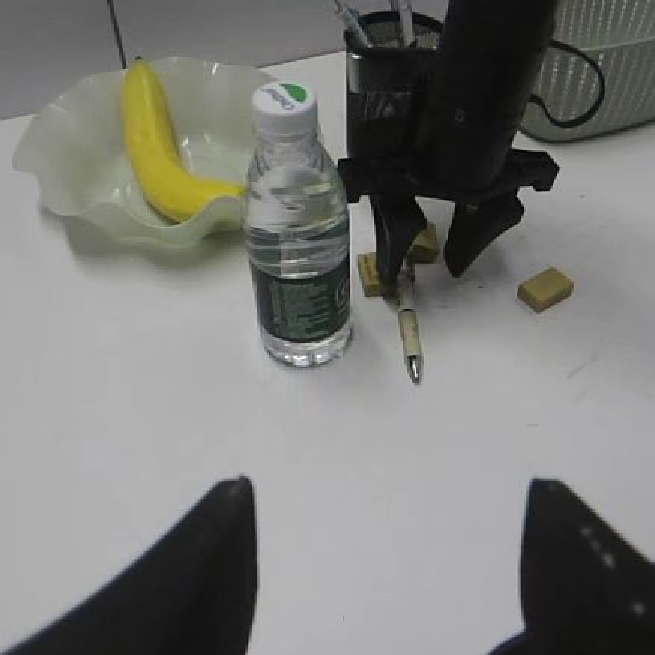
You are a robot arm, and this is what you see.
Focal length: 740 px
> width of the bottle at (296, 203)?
5.3 cm
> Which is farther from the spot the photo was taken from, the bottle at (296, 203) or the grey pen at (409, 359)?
The grey pen
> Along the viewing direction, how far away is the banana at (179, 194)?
52.2 cm
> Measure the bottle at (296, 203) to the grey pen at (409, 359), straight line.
13.8 cm
